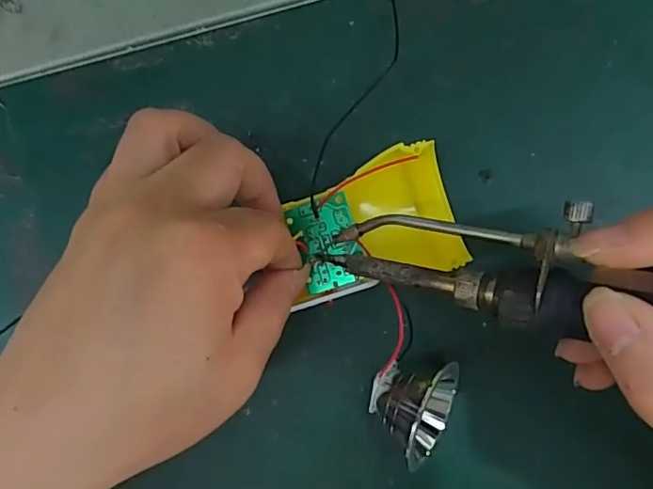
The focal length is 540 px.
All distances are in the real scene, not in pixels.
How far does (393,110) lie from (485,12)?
5.7 cm

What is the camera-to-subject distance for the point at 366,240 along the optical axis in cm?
22.4

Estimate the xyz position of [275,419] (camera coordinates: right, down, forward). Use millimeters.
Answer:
(-22, 77, 234)

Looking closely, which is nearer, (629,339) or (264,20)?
(629,339)

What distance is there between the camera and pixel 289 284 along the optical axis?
0.620 feet

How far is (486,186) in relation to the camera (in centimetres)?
22.9

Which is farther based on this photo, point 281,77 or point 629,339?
point 281,77

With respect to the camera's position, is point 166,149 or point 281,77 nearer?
point 166,149

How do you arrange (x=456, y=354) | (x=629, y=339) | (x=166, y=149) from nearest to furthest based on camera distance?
(x=629, y=339)
(x=166, y=149)
(x=456, y=354)

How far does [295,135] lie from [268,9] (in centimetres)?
5.6

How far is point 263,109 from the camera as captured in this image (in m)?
0.237

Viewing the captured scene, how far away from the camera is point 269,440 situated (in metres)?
0.235

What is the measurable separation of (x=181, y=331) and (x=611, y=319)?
0.110 meters

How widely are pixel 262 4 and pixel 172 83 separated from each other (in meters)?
0.053

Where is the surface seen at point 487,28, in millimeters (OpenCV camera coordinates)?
(69, -93, 230)

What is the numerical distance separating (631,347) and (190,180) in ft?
0.415

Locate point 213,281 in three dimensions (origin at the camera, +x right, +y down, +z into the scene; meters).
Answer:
(-0.029, 0.009, 0.136)

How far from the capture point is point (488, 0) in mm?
229

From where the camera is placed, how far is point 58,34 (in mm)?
243

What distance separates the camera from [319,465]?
0.235 m

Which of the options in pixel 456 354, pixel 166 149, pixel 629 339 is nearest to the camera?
pixel 629 339

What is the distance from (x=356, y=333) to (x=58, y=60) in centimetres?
18.2

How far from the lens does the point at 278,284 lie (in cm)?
18.4
